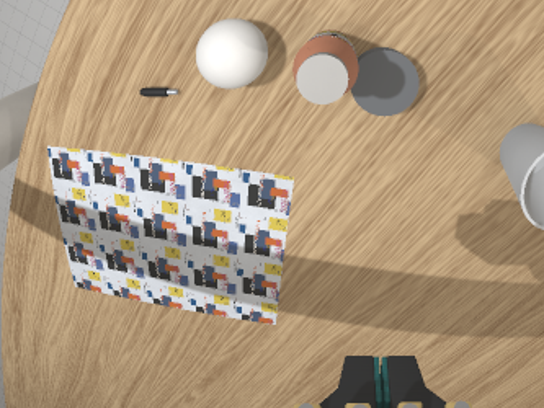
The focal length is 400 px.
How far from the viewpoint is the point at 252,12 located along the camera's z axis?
0.335m

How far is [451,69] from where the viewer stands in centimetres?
32.7

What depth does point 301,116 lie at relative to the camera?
0.374 meters

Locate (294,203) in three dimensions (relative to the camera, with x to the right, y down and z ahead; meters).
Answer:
(0.024, -0.001, 0.419)

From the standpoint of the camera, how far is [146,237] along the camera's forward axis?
469mm

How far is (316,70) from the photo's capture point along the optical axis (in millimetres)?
223

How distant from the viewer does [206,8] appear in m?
0.339

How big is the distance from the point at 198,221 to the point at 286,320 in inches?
6.79

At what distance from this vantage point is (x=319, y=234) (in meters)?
0.432

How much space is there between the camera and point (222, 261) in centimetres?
46.9

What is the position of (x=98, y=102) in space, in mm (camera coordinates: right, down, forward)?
(-187, -109, 397)

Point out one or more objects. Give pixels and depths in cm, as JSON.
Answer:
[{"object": "bottle", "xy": [324, 67], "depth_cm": 22.1}, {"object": "ball", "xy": [231, 53], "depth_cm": 29.8}, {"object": "plug", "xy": [157, 92], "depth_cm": 37.4}, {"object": "cylinder", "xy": [384, 82], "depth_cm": 32.0}]
